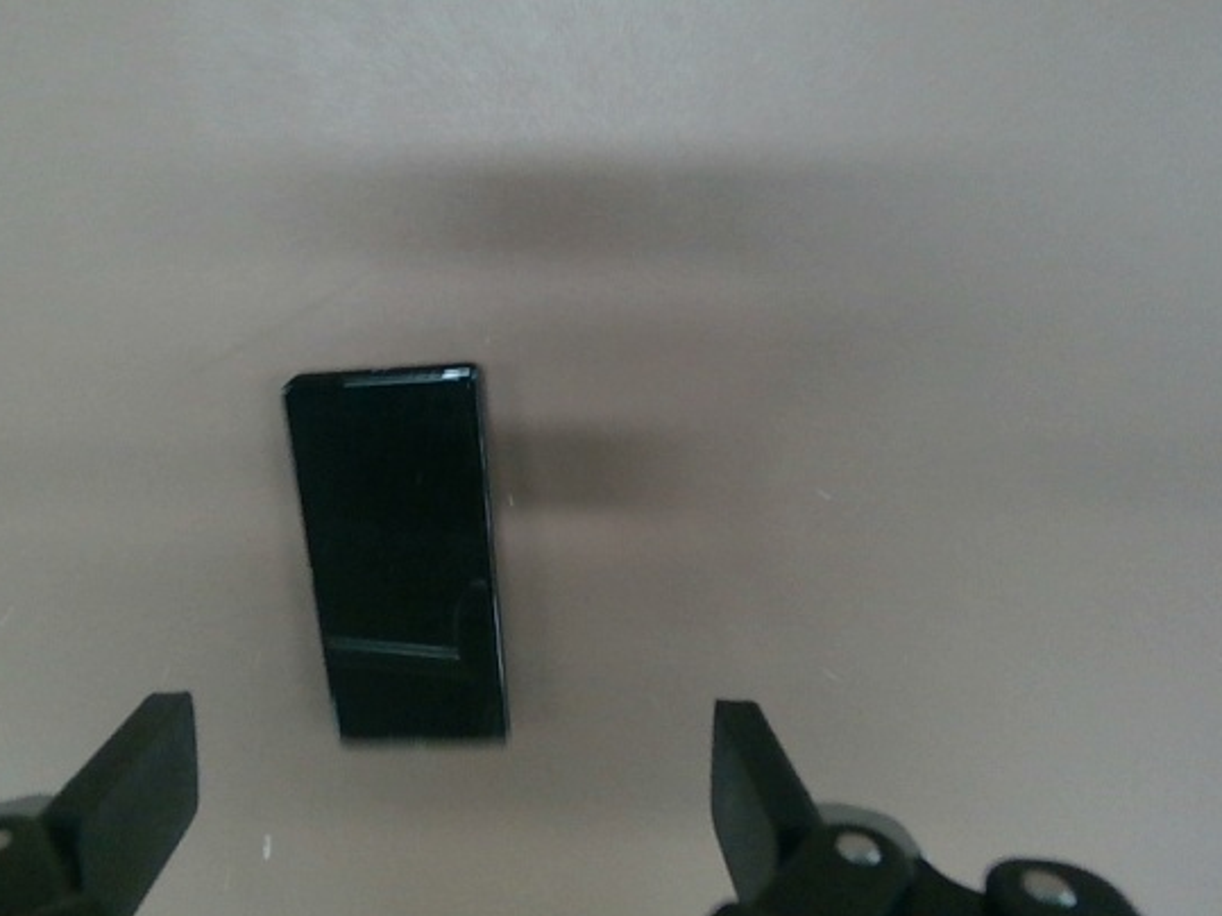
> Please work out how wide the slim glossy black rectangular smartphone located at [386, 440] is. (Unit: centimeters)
around 6.8 cm
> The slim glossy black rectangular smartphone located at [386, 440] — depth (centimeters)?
around 31.6 cm
